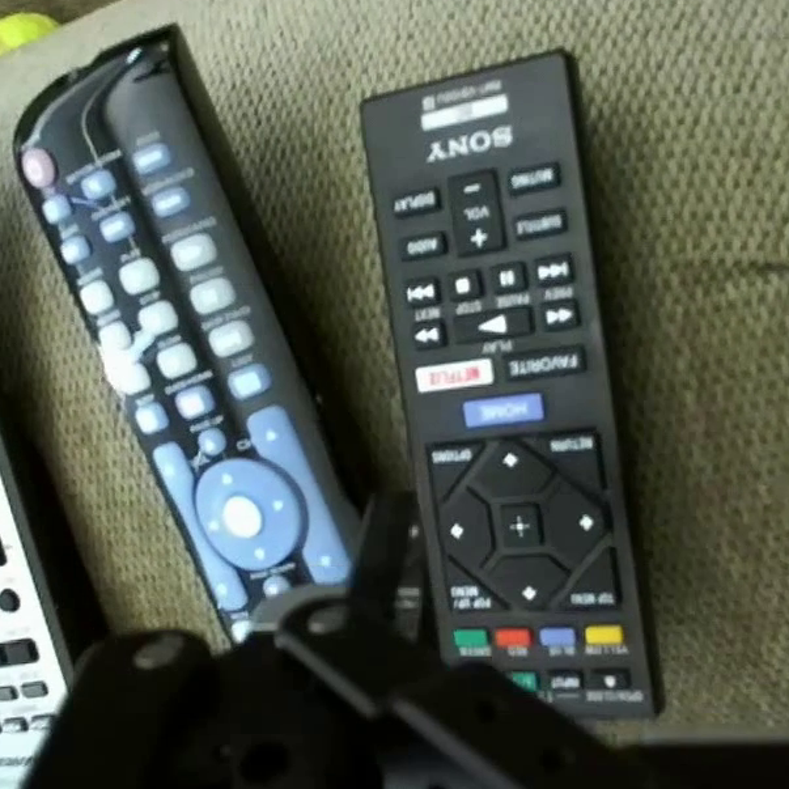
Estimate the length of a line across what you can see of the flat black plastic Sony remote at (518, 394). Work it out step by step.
Physical size ≈ 3.8 cm
Opposite edges: (406, 410), (608, 382)
Apparent size = sqrt((608 - 406)^2 + (410 - 382)^2) = 204 px
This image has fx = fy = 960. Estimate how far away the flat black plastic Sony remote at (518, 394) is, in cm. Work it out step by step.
Distance = focal length * physical size / apparent size = 960 * 3.8 / 204 = 17.9 cm
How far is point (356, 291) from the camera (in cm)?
21.1
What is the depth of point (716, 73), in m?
0.192
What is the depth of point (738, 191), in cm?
18.5
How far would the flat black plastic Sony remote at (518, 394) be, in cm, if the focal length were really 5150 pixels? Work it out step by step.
Distance = focal length * physical size / apparent size = 5150 * 3.8 / 204 = 95.9 cm
